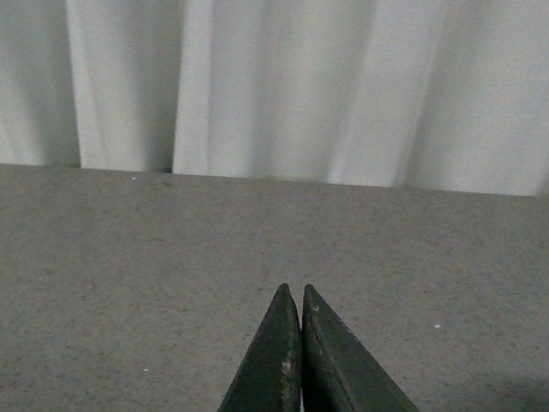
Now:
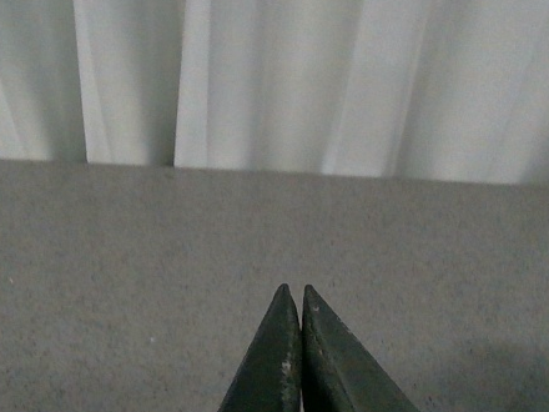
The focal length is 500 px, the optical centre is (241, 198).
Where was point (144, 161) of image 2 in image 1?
[140, 168]
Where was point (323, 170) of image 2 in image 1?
[330, 179]
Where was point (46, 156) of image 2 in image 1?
[38, 161]
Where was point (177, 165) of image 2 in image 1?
[176, 172]
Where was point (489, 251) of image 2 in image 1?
[506, 271]
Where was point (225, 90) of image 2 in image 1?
[226, 94]
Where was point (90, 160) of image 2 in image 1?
[84, 165]
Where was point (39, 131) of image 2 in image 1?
[30, 135]
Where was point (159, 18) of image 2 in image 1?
[157, 17]
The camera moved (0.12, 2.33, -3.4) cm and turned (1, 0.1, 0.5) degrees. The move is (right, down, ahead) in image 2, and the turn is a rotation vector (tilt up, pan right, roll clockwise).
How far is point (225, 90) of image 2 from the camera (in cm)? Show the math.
Match in image 1: (226, 94)
Lens distortion: small
Corrected for the turn = (226, 94) rotated by (-1, -0.1, -0.5) degrees = (224, 103)
Parallax in y = 103 − 90 = 13 px
Pixels from centre = 103 − 198 = -95 px
Depth = (focal length × move down − pixels from centre × move ahead) / parallax = (500 × 2.33 − (-95) × (-3.4)) / 13 = (1165 − 323) / 13 = 842 / 13 = 64.8 cm
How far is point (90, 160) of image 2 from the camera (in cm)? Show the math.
Match in image 1: (84, 165)
Lens distortion: small
Corrected for the turn = (84, 165) rotated by (-1, -0.1, -0.5) degrees = (83, 175)
Parallax in y = 175 − 160 = 15 px
Pixels from centre = 175 − 198 = -23 px
Depth = (focal length × move down − pixels from centre × move ahead) / parallax = (500 × 2.33 − (-23) × (-3.4)) / 15 = (1165 − 78.2) / 15 = 1086.8 / 15 = 72.5 cm
